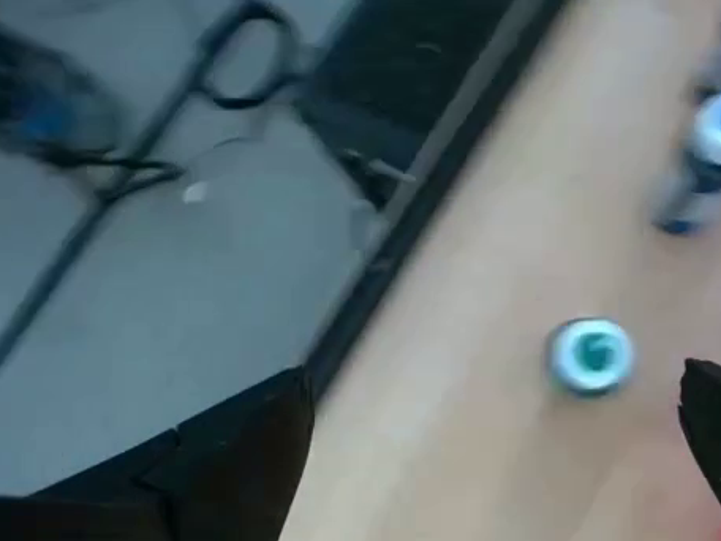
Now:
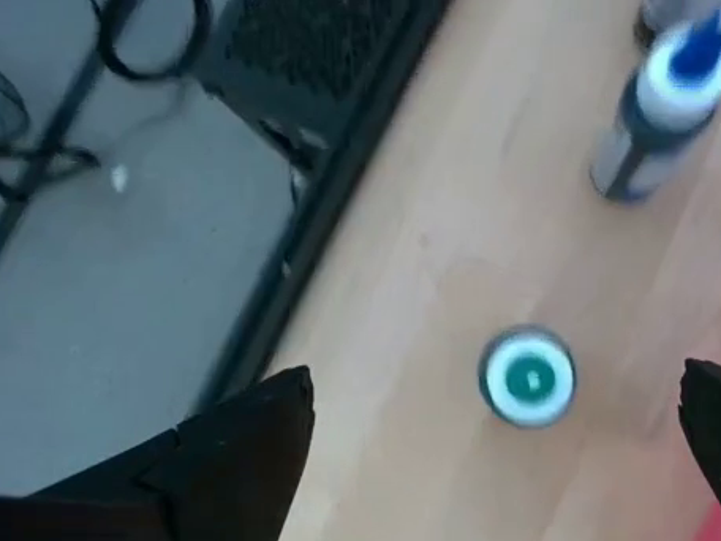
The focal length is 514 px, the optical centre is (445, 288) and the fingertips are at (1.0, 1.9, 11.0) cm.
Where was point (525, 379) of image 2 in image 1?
[591, 351]
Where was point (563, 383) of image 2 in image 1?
[624, 355]
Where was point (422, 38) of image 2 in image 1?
[503, 85]
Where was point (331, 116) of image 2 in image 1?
[407, 148]
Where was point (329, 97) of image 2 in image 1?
[408, 130]
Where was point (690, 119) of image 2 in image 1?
out of view
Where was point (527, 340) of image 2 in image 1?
[594, 322]
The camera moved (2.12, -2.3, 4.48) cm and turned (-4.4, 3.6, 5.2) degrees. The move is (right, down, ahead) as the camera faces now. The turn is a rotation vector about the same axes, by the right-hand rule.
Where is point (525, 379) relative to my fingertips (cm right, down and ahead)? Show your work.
Match in image 1: (591, 351)
Lens distortion: small
Corrected for the turn = (591, 351) rotated by (4.4, -3.6, -5.2) degrees = (559, 299)
Parallax in y = 299 - 379 = -80 px
Pixels from centre = 299 - 288 = 11 px
Depth = (focal length · move down - pixels from centre · move ahead) / parallax = (514 · (-2.3) - 11 · 4.48) / (-80) = (-1182.2 - 49.28) / (-80) = -1231.48 / (-80) = 15.4 cm
Right of the camera = (x - centre x) · depth / focal length = (525 - 445) · 15.4 / 514 = 2.4 cm
Down from the camera = (y - centre y) · depth / focal length = (379 - 288) · 15.4 / 514 = 2.7 cm
From the fingertips = (right, down, depth) - fingertips = (2.4, 2.7, 15.4) - (1.0, 1.9, 11.0) = (1.4, 0.8, 4.4) cm
Is that point where the fingertips would close? no
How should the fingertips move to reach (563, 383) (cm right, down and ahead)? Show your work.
Match in image 1: (624, 355)
Lens distortion: small
Corrected for the turn = (624, 355) rotated by (4.4, -3.6, -5.2) degrees = (591, 300)
Parallax in y = 300 - 383 = -83 px
Pixels from centre = 300 - 288 = 12 px
Depth = (focal length · move down - pixels from centre · move ahead) / parallax = (514 · (-2.3) - 12 · 4.48) / (-83) = (-1182.2 - 53.76) / (-83) = -1235.96 / (-83) = 14.9 cm
Right of the camera = (x - centre x) · depth / focal length = (563 - 445) · 14.9 / 514 = 3.4 cm
Down from the camera = (y - centre y) · depth / focal length = (383 - 288) · 14.9 / 514 = 2.8 cm
From the fingertips = (right, down, depth) - fingertips = (3.4, 2.8, 14.9) - (1.0, 1.9, 11.0) = (2.4, 0.9, 3.9) cm
Is that point where the fingertips would close? no
